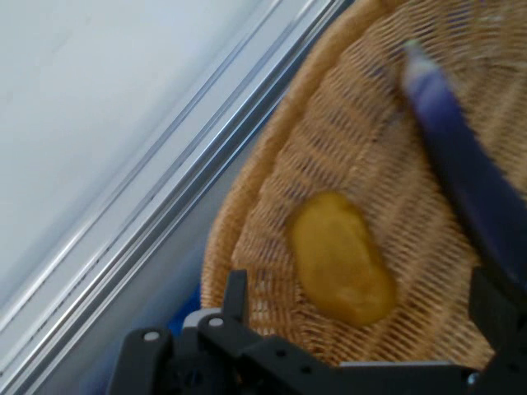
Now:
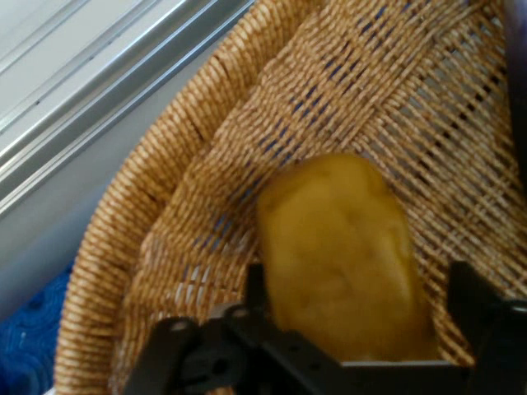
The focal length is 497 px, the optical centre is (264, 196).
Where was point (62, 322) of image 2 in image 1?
[200, 296]
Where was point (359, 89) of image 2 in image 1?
[338, 153]
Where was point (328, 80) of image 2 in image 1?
[318, 152]
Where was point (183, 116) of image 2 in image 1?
[242, 185]
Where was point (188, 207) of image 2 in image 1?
[253, 234]
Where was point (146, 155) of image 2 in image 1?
[226, 208]
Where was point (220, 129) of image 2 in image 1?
[261, 189]
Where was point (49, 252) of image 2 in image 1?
[167, 299]
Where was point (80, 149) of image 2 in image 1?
[181, 222]
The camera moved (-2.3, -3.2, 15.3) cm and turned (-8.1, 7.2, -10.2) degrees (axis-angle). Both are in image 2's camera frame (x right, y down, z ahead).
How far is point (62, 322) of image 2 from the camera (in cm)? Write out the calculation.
In image 1: (200, 296)
Lens distortion: small
Corrected for the turn = (200, 296) rotated by (8.1, -7.2, 10.2) degrees = (126, 208)
Disparity in y = 208 − 322 = -114 px
Pixels from centre = 208 − 196 = 12 px
Depth = (focal length × move down − pixels from centre × move ahead) ÷ disparity = (497 × (-3.2) − 12 × 15.3) ÷ (-114) = (-1590.4 − 183.6) ÷ (-114) = -1774 ÷ (-114) = 15.6 cm
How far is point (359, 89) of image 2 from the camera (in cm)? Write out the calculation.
In image 1: (338, 153)
Lens distortion: small
Corrected for the turn = (338, 153) rotated by (8.1, -7.2, 10.2) degrees = (289, 91)
Disparity in x = 289 − 359 = -70 px
Pixels from centre = 289 − 264 = 25 px
Depth = (focal length × move right − pixels from centre × move ahead) ÷ disparity = (497 × (-2.3) − 25 × 15.3) ÷ (-70) = (-1143.1 − 382.5) ÷ (-70) = -1525.6 ÷ (-70) = 21.8 cm
